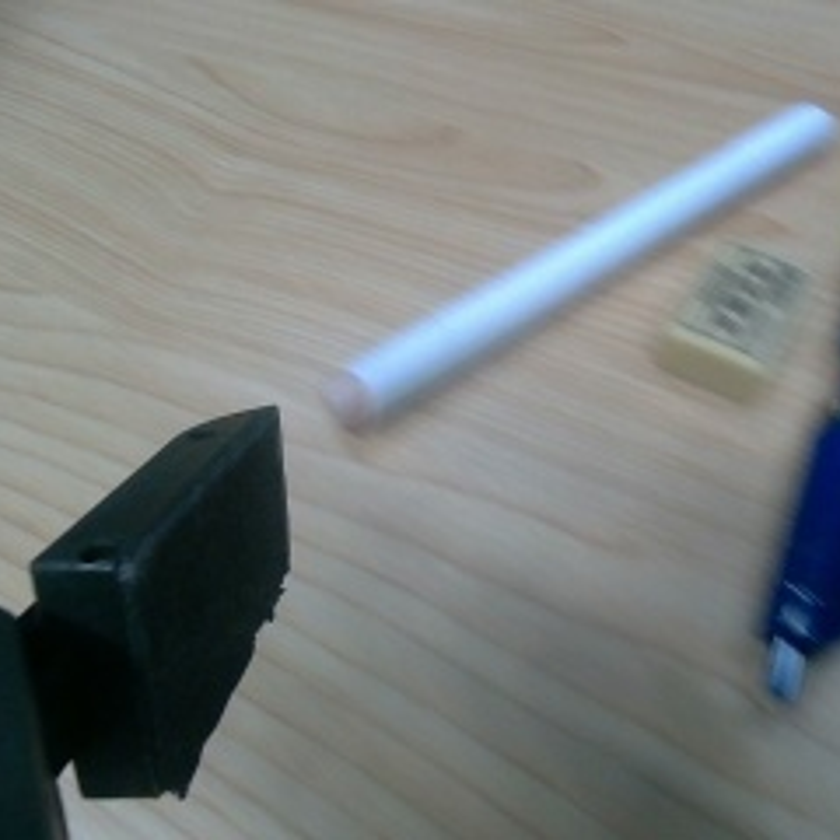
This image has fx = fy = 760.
(1) how far away is the small white eraser seen at x=722, y=341 from the camera in this shot
Solution: 153 millimeters.
(2) Ignore everything else; how wide is the small white eraser seen at x=722, y=341?
Solution: 21 millimeters.
(3) Depth to the white stick, please.
Solution: 162 millimeters.
(4) How far off is the blue pen from whoever took this picture?
Solution: 128 millimeters.
(5) Could you tell me how far apart the white stick seen at x=491, y=316 and the blue pen seen at x=820, y=575 really are?
Solution: 81 millimeters.
